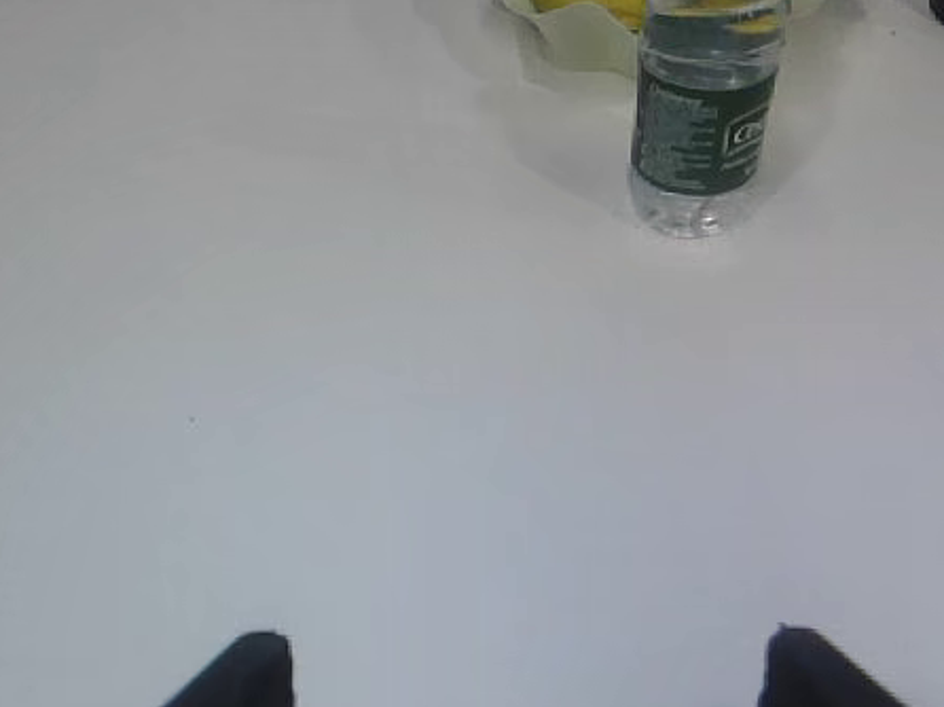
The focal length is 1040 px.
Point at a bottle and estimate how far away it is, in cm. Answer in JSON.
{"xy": [710, 41], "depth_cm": 41.6}
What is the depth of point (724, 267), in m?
0.477
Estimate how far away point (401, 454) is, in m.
0.418
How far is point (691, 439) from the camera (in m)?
0.418
